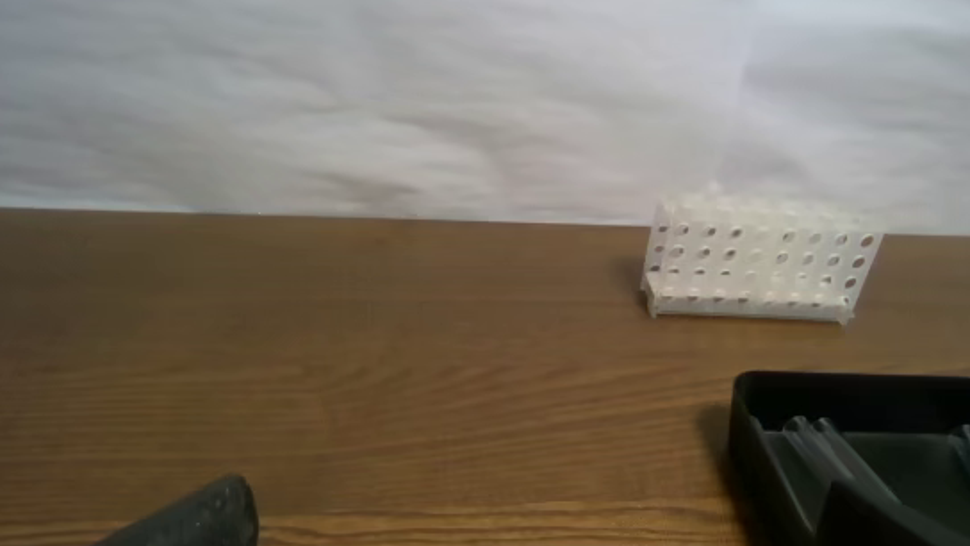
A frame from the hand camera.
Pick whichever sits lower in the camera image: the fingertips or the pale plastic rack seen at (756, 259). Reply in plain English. The fingertips are lower in the camera image.
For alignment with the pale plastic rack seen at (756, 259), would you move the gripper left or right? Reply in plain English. The lateral correction needed for the pale plastic rack seen at (756, 259) is to the right.
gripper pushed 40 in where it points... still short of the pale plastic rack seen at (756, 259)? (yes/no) No
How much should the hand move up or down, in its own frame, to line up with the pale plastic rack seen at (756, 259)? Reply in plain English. The gripper's vertical error to the pale plastic rack seen at (756, 259), expressed in its own frame, is 4.2 in down.
